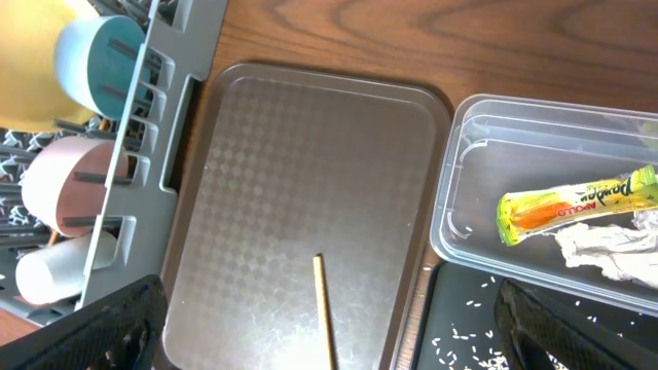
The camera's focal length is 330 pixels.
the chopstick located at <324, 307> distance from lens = 37.6 cm
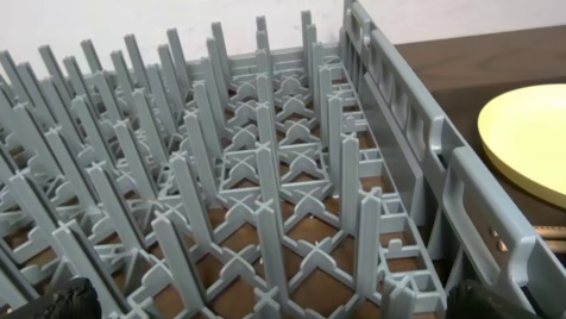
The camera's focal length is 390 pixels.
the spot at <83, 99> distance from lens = 33.5 cm
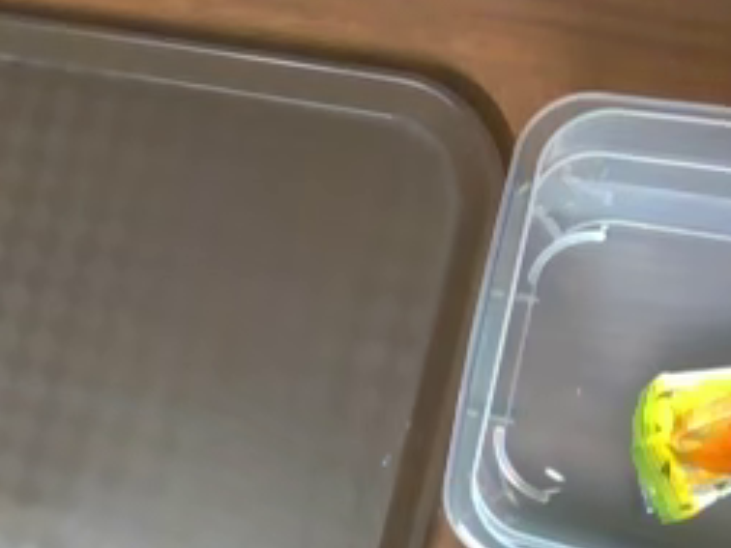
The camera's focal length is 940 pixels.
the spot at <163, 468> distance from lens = 37.1 cm
